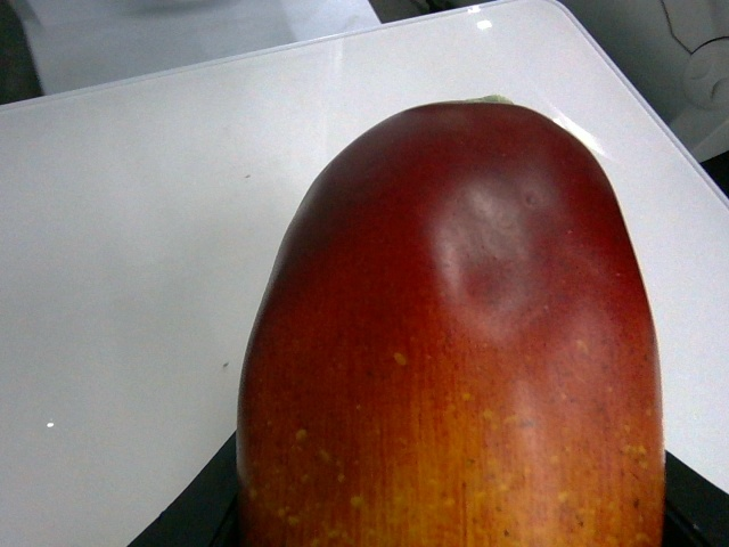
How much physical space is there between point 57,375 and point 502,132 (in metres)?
0.174

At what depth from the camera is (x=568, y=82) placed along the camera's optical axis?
0.234 meters

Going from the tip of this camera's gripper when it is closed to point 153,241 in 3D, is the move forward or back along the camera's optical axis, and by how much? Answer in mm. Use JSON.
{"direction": "forward", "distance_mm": 88}

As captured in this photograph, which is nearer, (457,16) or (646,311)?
(646,311)

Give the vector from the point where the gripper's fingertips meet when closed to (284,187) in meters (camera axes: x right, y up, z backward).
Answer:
(-0.049, 0.065, -0.099)

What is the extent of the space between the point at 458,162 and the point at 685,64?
0.818ft

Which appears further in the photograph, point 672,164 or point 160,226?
point 672,164

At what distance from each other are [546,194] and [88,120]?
0.698ft

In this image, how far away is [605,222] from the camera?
0.233ft

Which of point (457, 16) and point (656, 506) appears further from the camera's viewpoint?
point (457, 16)

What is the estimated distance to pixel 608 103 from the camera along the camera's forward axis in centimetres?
21.3

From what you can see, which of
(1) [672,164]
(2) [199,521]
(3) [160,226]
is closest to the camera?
(2) [199,521]

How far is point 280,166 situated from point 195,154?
40mm

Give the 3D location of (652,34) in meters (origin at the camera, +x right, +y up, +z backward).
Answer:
(0.139, 0.126, -0.228)

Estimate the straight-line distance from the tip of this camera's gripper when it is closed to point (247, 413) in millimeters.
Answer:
44

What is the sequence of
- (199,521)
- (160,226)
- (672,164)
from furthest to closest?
(672,164) → (160,226) → (199,521)

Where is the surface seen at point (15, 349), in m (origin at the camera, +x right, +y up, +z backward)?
(-0.132, -0.023, -0.165)

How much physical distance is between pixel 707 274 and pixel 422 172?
20.0cm

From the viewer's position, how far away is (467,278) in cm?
6.2

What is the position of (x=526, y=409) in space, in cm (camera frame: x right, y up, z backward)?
(1.9, -1.6, -5.8)

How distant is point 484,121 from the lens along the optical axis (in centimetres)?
7.5

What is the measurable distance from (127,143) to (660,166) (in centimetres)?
25.6

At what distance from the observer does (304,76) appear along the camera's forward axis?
9.10 inches

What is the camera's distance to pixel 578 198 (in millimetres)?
71

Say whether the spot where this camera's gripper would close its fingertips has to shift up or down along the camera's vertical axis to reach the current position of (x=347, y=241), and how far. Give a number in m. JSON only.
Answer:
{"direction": "up", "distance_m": 0.029}

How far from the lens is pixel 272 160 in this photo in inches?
8.10

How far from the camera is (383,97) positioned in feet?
0.719
